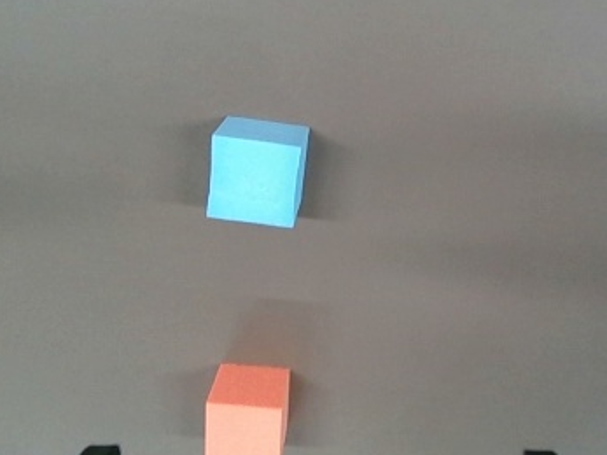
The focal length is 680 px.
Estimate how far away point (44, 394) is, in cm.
59.2
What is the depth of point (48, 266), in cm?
54.9
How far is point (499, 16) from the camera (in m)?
0.485
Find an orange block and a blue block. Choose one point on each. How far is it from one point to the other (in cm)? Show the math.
Orange block: at (247, 406), depth ~ 53.3 cm
Blue block: at (258, 158), depth ~ 45.8 cm
Offset across the image ~ 19.0 cm
Depth offset = 53.3 - 45.8 = 7.5 cm
Distance = sqrt(offset across the image**2 + depth offset**2) = sqrt(19.0**2 + 7.5**2) = 20.4 cm
